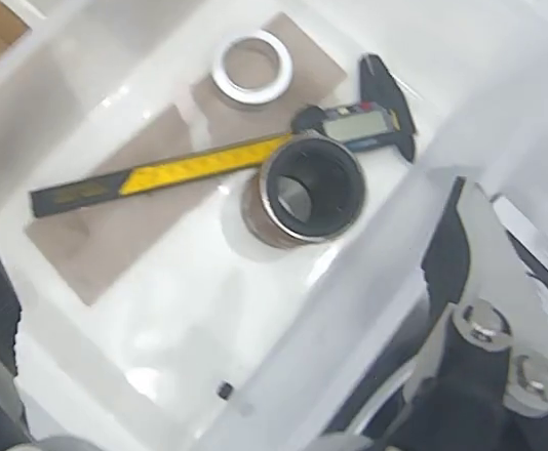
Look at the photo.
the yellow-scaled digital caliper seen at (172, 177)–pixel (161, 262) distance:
5.0 cm.
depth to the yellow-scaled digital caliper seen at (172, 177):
28.2 cm.
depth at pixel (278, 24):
31.4 cm.
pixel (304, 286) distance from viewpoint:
29.8 cm.
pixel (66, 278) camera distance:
27.3 cm.
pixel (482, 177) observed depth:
22.8 cm.
